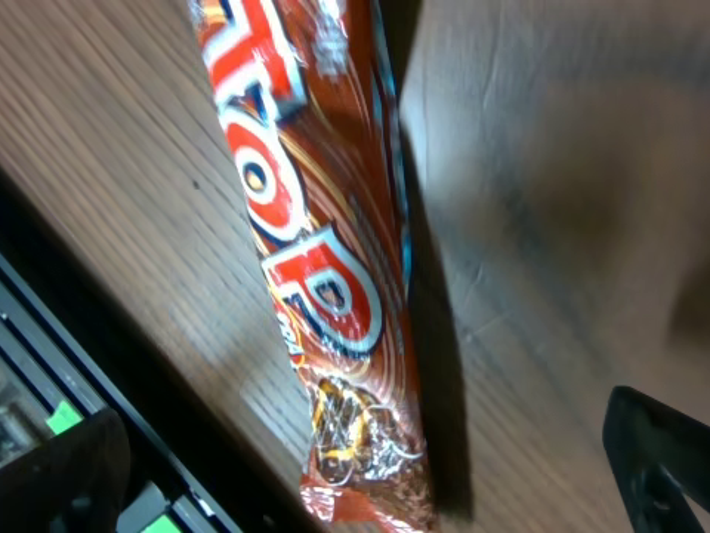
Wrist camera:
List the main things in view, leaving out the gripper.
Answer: wrapped snack bar, wooden surface, black and grey device edge
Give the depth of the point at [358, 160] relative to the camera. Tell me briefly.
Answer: Its depth is about 0.110 meters.
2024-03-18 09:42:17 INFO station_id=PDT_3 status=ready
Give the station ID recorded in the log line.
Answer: PDT_3
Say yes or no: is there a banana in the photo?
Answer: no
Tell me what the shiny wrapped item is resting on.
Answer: a wooden surface
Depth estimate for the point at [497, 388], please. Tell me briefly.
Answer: The point at [497, 388] sits about 0.133 meters away.
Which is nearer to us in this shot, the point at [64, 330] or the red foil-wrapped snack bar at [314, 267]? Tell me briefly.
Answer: Going with the red foil-wrapped snack bar at [314, 267].
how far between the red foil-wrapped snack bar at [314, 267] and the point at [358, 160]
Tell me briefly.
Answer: 0.027 meters or so.
